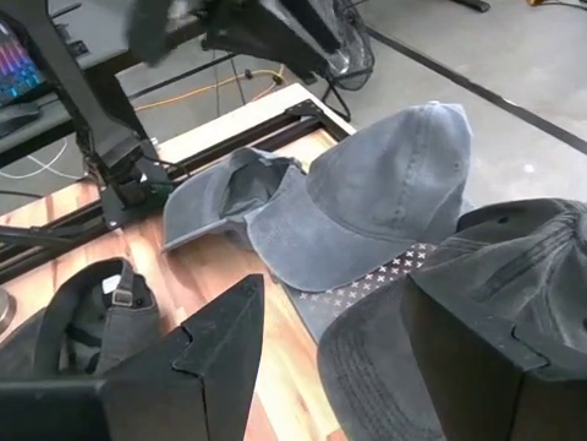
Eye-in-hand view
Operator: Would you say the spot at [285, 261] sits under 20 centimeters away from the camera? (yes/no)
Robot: no
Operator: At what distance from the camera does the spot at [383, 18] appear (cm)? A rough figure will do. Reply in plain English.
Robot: The camera is separated from the spot at [383, 18] by 292 centimeters.
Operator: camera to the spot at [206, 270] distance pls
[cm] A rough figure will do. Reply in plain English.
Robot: The depth of the spot at [206, 270] is 60 centimeters.
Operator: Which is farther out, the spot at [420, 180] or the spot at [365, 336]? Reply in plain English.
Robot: Of the two, the spot at [420, 180] and the spot at [365, 336], the farther is the spot at [420, 180].
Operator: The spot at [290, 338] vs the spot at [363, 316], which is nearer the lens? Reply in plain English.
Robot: Between the spot at [290, 338] and the spot at [363, 316], the one that comes first in depth is the spot at [363, 316].
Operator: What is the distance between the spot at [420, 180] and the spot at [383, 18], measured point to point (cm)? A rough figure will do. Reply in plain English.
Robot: The spot at [420, 180] and the spot at [383, 18] are 301 centimeters apart.
